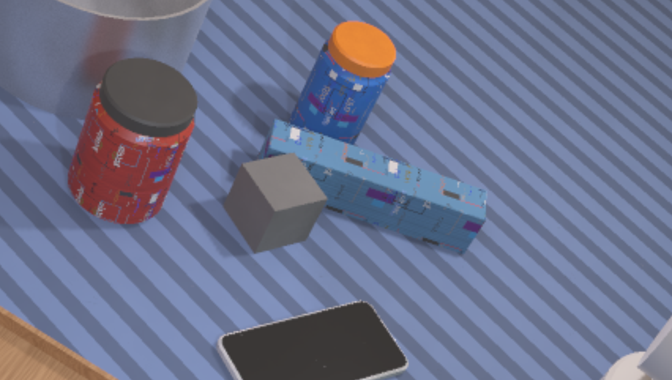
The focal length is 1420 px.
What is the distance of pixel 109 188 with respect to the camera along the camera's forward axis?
3.546 ft

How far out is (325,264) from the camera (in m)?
1.167

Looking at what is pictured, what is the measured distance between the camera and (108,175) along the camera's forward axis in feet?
3.522

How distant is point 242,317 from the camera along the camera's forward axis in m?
1.094

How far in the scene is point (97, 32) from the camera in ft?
3.645

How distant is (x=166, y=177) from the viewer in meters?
1.091

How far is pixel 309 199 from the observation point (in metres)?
1.134
